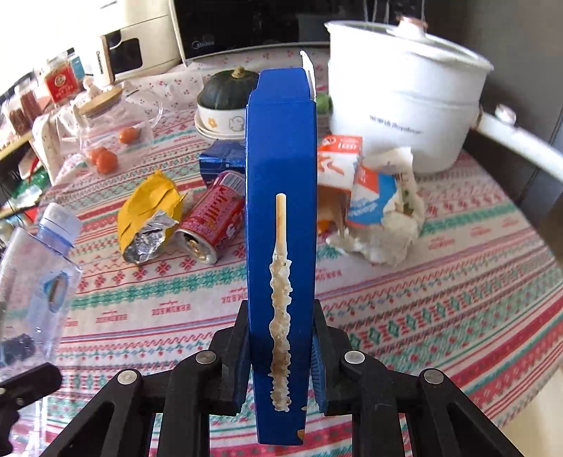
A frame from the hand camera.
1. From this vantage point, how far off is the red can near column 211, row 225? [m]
About 0.219 m
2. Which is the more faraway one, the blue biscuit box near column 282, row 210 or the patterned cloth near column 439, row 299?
The patterned cloth
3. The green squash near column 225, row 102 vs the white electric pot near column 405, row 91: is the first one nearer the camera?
No
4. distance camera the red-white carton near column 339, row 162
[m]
About 0.216 m
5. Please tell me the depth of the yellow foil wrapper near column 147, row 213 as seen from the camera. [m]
About 0.216 m
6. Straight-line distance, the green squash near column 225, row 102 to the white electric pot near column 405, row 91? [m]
About 0.215 m
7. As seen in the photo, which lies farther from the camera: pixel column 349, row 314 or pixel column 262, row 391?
Pixel column 349, row 314
